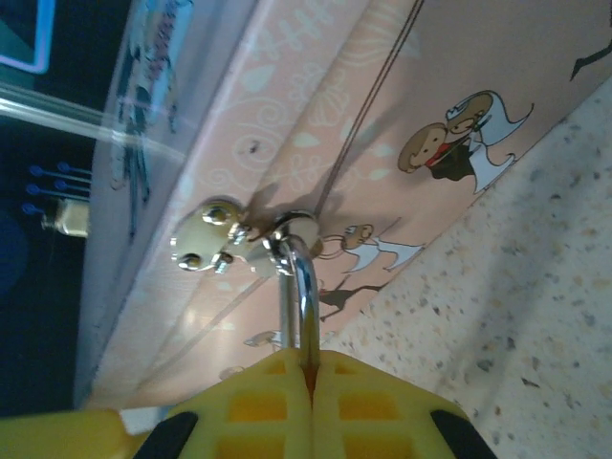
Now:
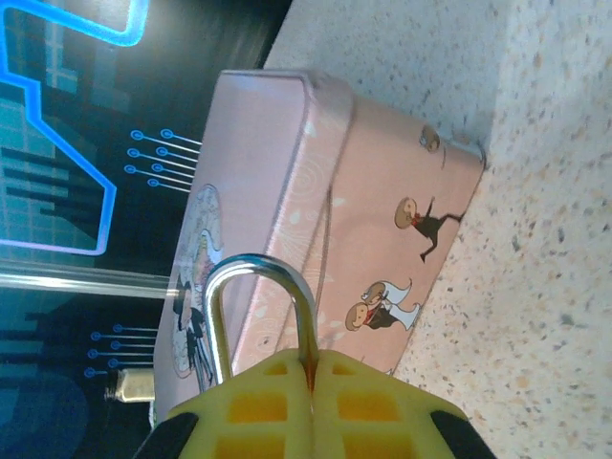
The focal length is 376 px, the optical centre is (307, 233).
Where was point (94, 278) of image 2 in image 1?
[33, 104]
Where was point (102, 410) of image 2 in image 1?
[45, 248]
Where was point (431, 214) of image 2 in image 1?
out of view
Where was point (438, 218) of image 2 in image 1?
out of view
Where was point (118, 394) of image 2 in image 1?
[58, 225]
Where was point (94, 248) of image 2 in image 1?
[31, 61]
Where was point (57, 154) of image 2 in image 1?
out of view
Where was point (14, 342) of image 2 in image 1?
out of view
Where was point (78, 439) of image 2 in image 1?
[17, 274]
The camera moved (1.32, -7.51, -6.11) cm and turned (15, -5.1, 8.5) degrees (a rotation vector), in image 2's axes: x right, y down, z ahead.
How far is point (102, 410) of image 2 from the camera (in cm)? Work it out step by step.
Match in image 1: (45, 248)
Lens distortion: small
Corrected for the turn = (45, 248) rotated by (-15, 5.1, -8.5) degrees = (91, 383)
Shift in y = 383 - 410 = -27 px
Pixels from centre = 383 - 233 = 150 px
Depth = (focal length * move down - pixels from centre * move ahead) / shift = (376 * (-7.51) - 150 * (-6.11)) / (-27) = (-2823.76 - (-916.5)) / (-27) = -1907.26 / (-27) = 70.6 cm
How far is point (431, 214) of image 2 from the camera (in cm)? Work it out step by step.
Match in image 1: out of view, so can't triangulate
Depth by eye: about 15.4 cm
